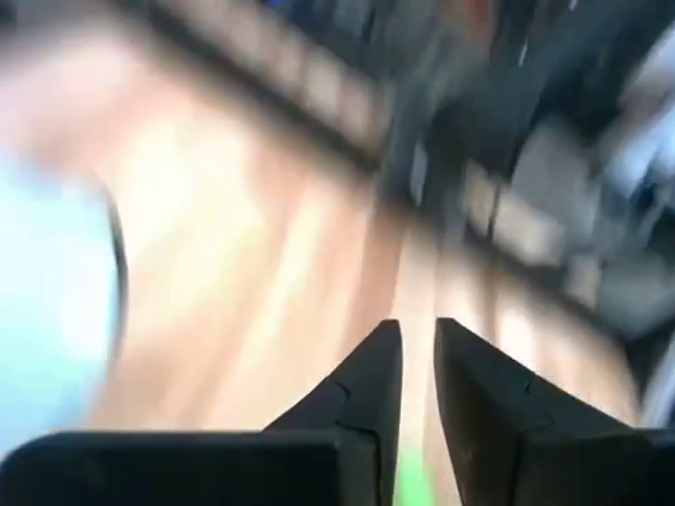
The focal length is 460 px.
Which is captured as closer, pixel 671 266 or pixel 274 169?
pixel 274 169

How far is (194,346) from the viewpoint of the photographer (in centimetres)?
28.8

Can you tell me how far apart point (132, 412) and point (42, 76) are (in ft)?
0.873

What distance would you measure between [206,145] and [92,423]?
247 mm

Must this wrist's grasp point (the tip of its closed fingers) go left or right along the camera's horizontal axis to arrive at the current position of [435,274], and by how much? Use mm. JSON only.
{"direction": "right", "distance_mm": 83}

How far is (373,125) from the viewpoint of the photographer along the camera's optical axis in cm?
58.2

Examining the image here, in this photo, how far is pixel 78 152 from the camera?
332 millimetres

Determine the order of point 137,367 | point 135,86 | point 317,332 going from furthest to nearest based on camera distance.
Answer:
point 135,86 > point 317,332 > point 137,367

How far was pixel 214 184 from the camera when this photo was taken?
0.383 metres

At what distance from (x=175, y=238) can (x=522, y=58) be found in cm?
34.3

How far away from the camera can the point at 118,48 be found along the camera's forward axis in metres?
0.425

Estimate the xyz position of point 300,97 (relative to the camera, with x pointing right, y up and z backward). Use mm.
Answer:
(-40, 174, -516)

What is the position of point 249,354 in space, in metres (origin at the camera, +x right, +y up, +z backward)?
(-0.057, -0.067, -0.304)

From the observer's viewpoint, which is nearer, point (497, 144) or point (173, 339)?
point (173, 339)

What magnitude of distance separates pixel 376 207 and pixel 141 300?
0.269 meters

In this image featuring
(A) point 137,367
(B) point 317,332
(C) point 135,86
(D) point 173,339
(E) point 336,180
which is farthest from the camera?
(E) point 336,180

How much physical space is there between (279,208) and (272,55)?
0.858ft

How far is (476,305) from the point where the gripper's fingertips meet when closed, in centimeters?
39.1

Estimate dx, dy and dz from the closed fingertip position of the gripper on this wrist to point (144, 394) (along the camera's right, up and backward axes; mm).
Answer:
(-124, -56, -148)

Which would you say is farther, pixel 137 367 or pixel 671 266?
pixel 671 266

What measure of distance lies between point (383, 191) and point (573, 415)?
44.9 cm

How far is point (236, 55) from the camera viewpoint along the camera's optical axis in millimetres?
497

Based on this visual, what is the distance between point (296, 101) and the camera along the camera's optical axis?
1.651ft

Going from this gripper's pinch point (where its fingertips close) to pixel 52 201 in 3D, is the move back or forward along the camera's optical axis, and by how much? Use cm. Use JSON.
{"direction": "forward", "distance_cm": 4.3}

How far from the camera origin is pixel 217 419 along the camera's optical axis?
267 millimetres

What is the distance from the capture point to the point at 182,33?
46.6 centimetres

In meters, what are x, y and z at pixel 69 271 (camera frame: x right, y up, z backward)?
(-0.078, -0.006, -0.141)
